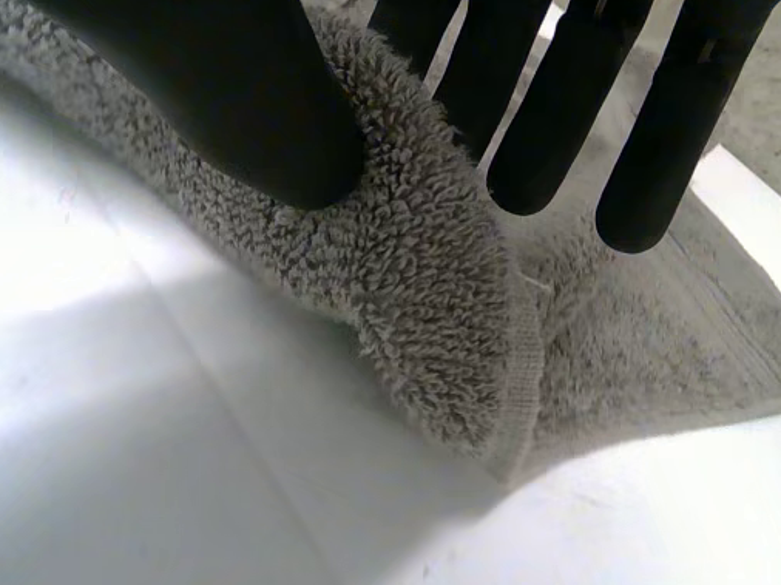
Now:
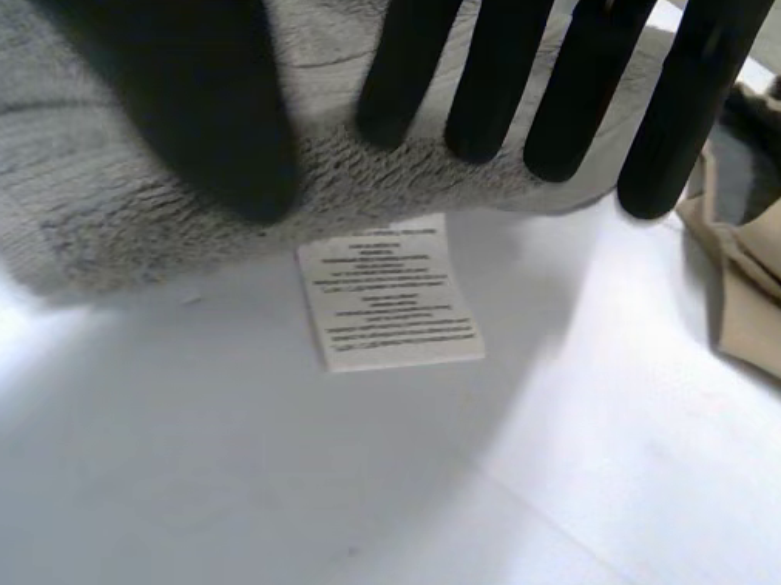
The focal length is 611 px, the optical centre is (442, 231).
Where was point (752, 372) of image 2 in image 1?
out of view
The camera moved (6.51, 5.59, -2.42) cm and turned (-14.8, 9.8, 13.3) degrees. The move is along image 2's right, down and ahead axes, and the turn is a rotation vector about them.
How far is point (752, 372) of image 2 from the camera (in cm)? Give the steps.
In image 1: out of view, so can't triangulate
Depth ≈ 20.4 cm
